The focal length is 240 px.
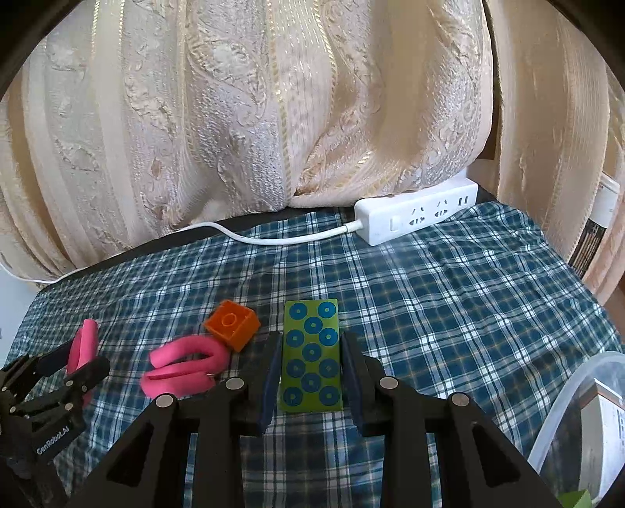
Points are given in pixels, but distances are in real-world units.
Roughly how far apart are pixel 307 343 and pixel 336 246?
0.528 feet

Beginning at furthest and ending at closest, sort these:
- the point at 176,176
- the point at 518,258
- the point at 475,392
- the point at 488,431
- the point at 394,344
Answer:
1. the point at 176,176
2. the point at 518,258
3. the point at 394,344
4. the point at 475,392
5. the point at 488,431

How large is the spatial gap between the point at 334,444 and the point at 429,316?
0.12 meters

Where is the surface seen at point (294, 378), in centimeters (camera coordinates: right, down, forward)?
(-0.9, 4.9, 10.8)

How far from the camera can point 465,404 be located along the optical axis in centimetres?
6.1

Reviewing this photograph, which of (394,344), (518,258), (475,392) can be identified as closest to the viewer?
(475,392)

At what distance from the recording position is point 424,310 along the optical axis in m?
0.18

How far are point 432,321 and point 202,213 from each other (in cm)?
33.7

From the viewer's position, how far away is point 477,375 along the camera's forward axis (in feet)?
0.42

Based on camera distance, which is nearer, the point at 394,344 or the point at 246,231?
the point at 394,344

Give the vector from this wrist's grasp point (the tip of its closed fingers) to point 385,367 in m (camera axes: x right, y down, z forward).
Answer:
(0.048, 0.027, 0.024)

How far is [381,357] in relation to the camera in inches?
6.29

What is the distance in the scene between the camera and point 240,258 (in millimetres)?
276

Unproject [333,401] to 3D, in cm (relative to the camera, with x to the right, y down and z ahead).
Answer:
(0.9, 5.9, 10.2)

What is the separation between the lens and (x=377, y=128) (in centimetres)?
25.6

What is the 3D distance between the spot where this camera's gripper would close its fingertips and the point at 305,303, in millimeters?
22

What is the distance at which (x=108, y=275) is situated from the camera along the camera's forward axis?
0.31 metres

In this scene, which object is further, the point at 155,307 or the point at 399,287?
the point at 155,307

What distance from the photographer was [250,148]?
217 mm

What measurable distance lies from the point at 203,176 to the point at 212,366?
0.734 feet

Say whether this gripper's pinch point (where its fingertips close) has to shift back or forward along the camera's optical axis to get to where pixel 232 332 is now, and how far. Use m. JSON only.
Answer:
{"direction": "forward", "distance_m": 0.046}

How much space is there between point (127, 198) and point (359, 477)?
1.465ft

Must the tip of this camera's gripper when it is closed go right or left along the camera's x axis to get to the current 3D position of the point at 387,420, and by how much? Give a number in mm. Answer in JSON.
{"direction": "right", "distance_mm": 22}

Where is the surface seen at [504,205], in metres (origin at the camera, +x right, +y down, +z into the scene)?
(0.264, -0.097, 0.248)

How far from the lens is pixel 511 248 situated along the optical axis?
0.21 metres

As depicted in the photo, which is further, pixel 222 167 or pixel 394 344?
pixel 222 167

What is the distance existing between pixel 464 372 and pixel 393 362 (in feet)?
0.18
